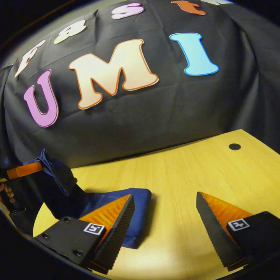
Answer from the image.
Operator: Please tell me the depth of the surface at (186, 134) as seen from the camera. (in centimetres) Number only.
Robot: 57.9
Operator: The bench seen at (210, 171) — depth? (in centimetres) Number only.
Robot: 37.2
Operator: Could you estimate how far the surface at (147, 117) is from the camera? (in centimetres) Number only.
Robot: 55.5
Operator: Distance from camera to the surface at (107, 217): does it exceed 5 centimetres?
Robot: yes
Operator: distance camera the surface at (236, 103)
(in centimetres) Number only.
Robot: 47.8
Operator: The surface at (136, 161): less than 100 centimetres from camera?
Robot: yes
